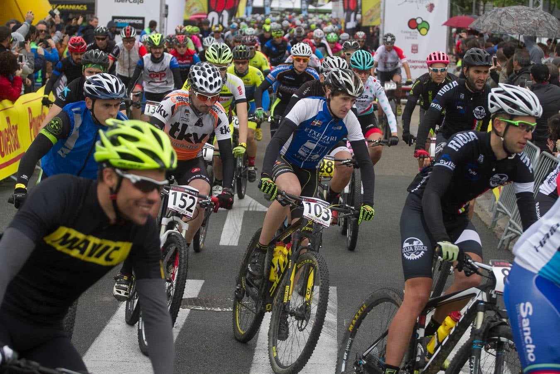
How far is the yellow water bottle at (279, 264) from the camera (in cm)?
567.6
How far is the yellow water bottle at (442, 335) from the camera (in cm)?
414.8
